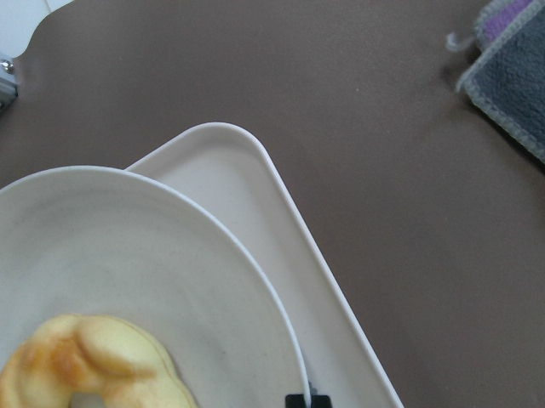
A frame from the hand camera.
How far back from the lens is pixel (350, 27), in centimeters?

21.0 centimeters

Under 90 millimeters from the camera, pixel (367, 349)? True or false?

False

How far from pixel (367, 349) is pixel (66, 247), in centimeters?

15.7 centimeters

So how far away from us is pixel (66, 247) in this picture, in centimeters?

19.9 centimeters

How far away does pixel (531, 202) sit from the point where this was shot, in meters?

0.179 meters

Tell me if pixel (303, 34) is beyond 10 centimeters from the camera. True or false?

True

